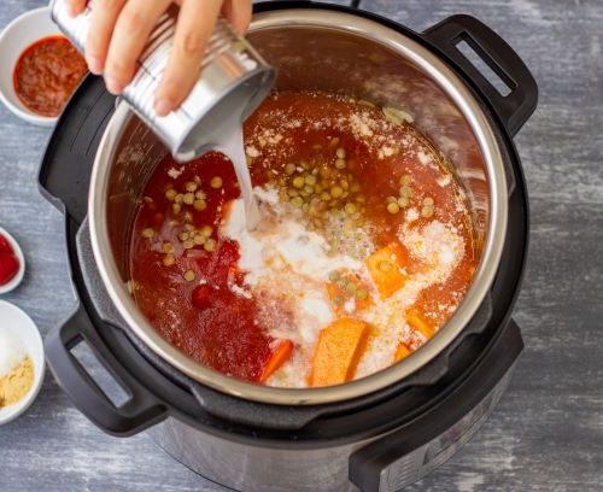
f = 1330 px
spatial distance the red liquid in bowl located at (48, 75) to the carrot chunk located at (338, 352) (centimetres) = 31.4
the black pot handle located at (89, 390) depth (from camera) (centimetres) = 71.2
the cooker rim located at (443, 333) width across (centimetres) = 22.9
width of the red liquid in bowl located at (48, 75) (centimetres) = 5.6
